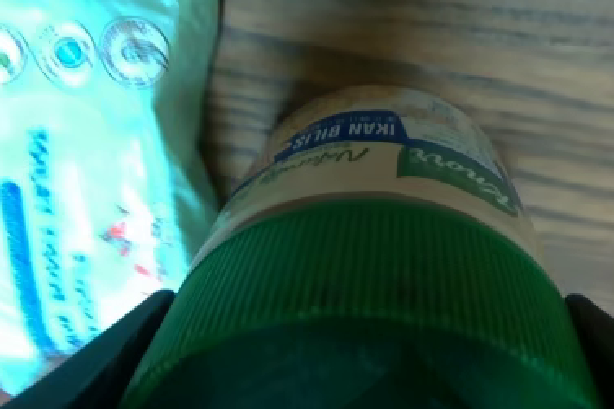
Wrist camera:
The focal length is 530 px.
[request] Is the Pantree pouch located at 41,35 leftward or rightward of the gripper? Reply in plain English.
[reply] In the photo, the Pantree pouch located at 41,35 is found to the left of the gripper.
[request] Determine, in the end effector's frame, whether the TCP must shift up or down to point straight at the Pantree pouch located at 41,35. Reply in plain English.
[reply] To aim directly at the Pantree pouch located at 41,35, the end effector must shift, in its own frame, up.
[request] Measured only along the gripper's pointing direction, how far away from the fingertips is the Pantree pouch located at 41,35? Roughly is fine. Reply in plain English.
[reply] Along the gripper's pointing direction, the Pantree pouch located at 41,35 lies ahead of the fingertips by 0.03 metres.
